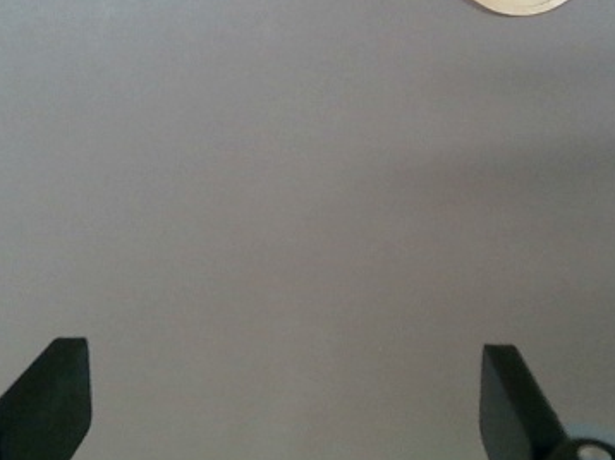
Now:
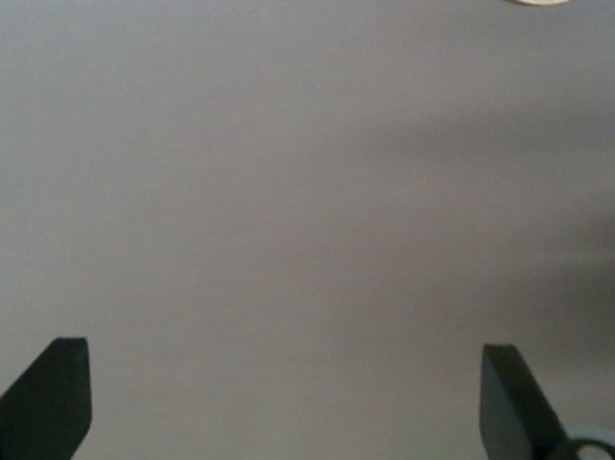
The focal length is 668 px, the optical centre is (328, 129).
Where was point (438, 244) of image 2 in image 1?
[430, 241]
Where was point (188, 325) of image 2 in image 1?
[194, 321]
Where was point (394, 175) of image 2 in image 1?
[387, 176]
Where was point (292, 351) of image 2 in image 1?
[293, 346]
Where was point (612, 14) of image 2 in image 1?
[585, 24]
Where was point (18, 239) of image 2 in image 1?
[35, 239]
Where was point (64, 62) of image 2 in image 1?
[82, 72]
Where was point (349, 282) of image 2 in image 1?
[346, 278]
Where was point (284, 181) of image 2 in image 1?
[285, 181]
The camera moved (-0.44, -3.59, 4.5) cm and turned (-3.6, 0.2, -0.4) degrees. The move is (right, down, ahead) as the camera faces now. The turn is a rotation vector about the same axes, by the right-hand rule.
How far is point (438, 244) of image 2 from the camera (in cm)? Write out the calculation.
In image 1: (430, 241)
Lens distortion: small
With the camera's turn undone = (430, 241) rotated by (3.6, -0.2, 0.4) degrees = (426, 199)
Shift in y = 199 − 244 = -45 px
Pixels from centre = 199 − 129 = 70 px
Depth = (focal length × move down − pixels from centre × move ahead) / shift = (668 × (-3.59) − 70 × 4.5) / (-45) = (-2398.12 − 315) / (-45) = -2713.12 / (-45) = 60.3 cm
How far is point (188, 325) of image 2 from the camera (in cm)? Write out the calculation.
In image 1: (194, 321)
Lens distortion: small
With the camera's turn undone = (194, 321) rotated by (3.6, -0.2, 0.4) degrees = (193, 275)
Shift in y = 275 − 325 = -50 px
Pixels from centre = 275 − 129 = 146 px
Depth = (focal length × move down − pixels from centre × move ahead) / shift = (668 × (-3.59) − 146 × 4.5) / (-50) = (-2398.12 − 657) / (-50) = -3055.12 / (-50) = 61.1 cm
